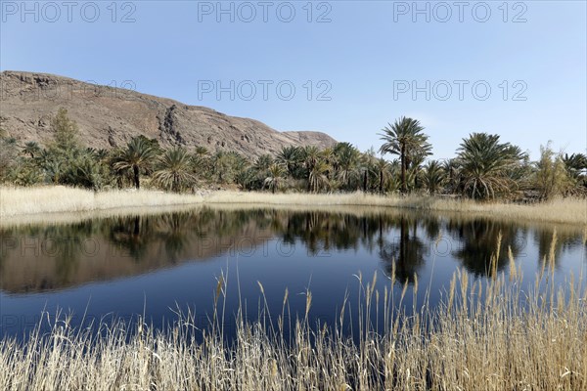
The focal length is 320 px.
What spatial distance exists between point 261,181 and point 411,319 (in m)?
45.1

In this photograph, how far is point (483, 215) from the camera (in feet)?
71.9

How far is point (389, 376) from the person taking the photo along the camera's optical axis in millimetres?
3551

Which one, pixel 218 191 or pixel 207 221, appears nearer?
pixel 207 221

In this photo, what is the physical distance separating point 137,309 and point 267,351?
3494 mm

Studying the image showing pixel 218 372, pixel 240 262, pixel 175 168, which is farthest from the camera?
pixel 175 168

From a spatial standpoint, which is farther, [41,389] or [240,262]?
[240,262]

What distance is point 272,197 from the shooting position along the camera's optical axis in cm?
3553

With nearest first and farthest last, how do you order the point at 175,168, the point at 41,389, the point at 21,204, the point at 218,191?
1. the point at 41,389
2. the point at 21,204
3. the point at 175,168
4. the point at 218,191

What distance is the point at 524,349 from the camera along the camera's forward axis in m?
3.69

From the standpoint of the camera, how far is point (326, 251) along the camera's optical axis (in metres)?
12.1

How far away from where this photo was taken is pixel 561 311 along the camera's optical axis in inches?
146

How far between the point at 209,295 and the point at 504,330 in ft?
18.3

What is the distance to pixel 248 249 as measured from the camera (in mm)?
12539

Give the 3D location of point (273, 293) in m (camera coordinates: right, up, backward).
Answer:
(-0.46, -2.25, -7.37)

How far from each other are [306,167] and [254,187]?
13995 mm

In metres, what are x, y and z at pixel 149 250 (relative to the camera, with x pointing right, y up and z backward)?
(-5.23, -2.01, -11.66)

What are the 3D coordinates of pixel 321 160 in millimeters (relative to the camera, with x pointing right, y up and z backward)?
(3479, 4334, -40094)

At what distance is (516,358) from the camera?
379 centimetres

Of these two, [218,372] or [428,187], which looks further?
[428,187]

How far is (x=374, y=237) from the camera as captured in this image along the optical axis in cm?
1473

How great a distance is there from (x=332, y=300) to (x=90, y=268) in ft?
23.0

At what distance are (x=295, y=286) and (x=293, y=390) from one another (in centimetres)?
416
